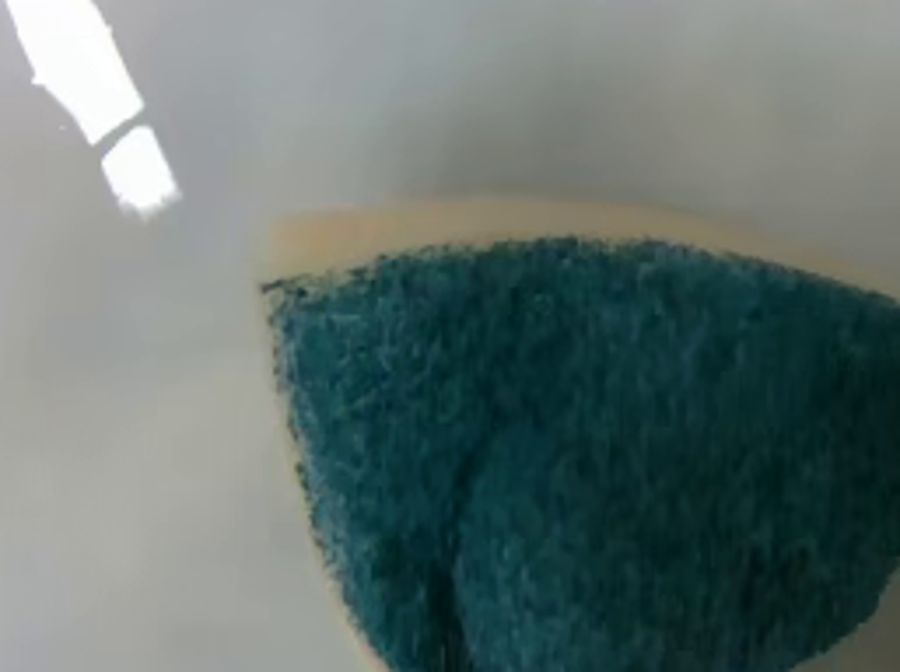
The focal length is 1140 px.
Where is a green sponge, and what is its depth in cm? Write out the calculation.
Position in the image: (632, 432)
Endpoints: (375, 262), (815, 652)
Size in the image = √((815 - 375)² + (652 - 262)²) = 588 px
Physical size ≈ 5.4 cm
Distance from the camera = focal length × physical size / size in the image = 1140 × 5.4 / 588 = 10.5 cm
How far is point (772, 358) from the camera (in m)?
0.101
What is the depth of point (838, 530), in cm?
10.5
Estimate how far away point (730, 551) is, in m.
0.100
